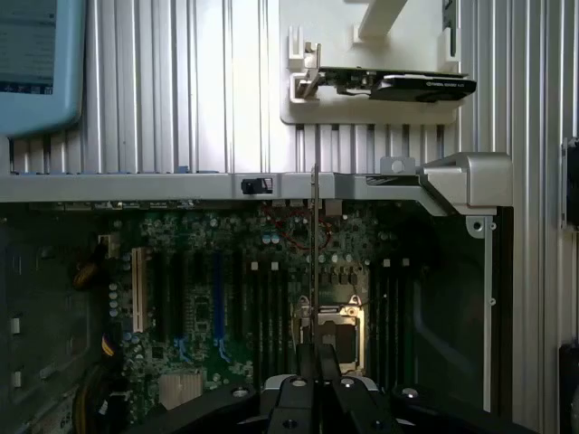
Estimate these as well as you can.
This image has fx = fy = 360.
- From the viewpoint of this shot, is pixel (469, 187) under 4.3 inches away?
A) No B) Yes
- A) No
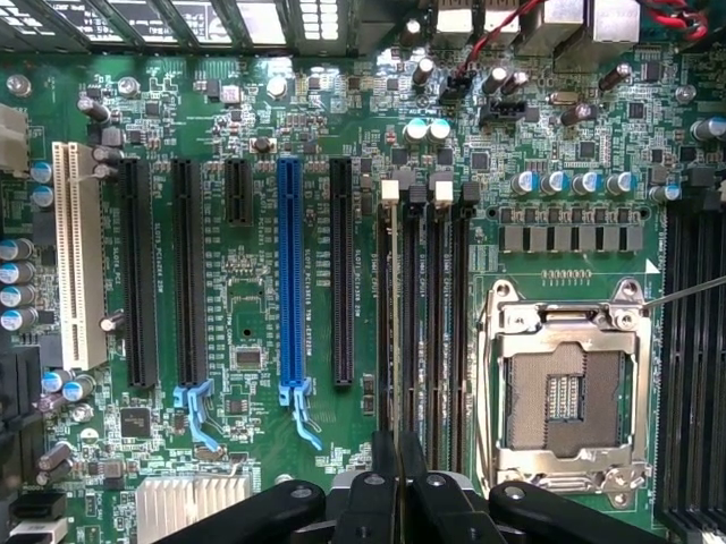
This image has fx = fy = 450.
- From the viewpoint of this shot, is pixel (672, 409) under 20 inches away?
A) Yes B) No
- A) Yes
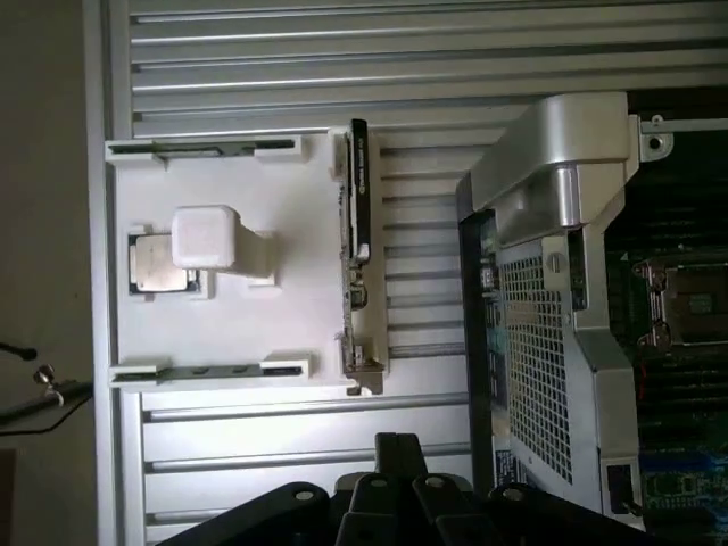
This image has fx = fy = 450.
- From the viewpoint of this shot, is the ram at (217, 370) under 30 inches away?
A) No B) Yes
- B) Yes
